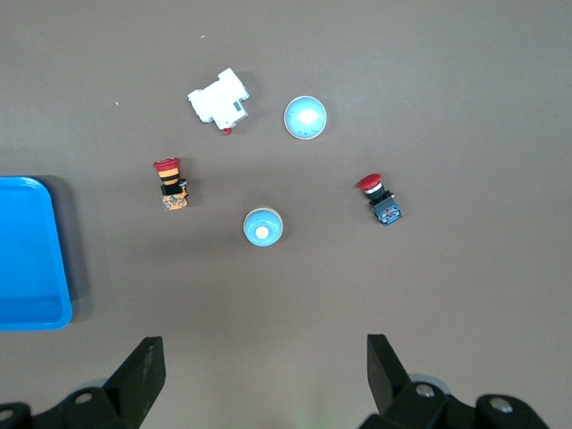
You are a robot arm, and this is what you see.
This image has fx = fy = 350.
Prompt: Is pixel 520,415 further back in the scene than the red-capped button at 382,199? Reply YES or NO.
Response: NO

Prompt: How far are pixel 234,142 and the white breaker at 219,99 from each other? No need to be exact.
Response: 72 mm

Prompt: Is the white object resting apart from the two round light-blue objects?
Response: Yes, it is separate.

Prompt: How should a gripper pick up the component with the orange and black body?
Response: Grip its body sides gently.

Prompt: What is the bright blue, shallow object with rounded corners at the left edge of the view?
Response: It is a plastic tray.

Prompt: Tell me the distance between the camera and pixel 389,63. No need to be exact.
Response: 513 mm

Prompt: How far is the red-capped button at 382,199 from the orange-bodied button at 171,185? No need to be exact.
Response: 327 mm

